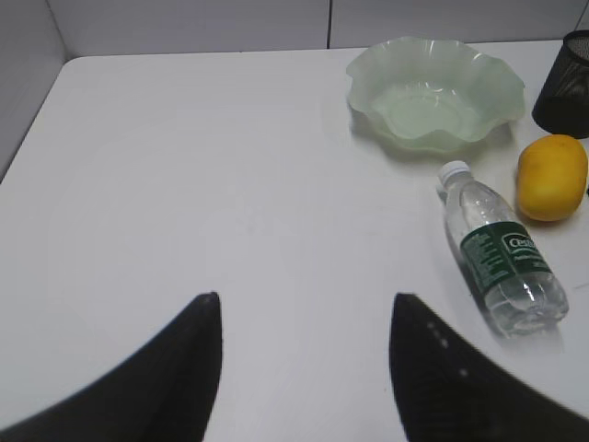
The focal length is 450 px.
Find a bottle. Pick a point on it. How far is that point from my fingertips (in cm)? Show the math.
Where the fingertips would meet: at (302, 323), depth ≈ 12.0 cm
Bottle: at (525, 298), depth ≈ 34.8 cm
Ahead = object depth − fingertip depth = 34.8 − 12.0 = 22.8 cm
Right of the fingertips ≈ 17.3 cm
Down from the fingertips ≈ 4.0 cm
Total distance = √(ahead² + right² + down²) = √(22.8² + 17.3² + 4.0²) = 28.9 cm
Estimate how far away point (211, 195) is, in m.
0.487
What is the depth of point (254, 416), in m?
0.334
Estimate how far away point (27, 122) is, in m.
0.567
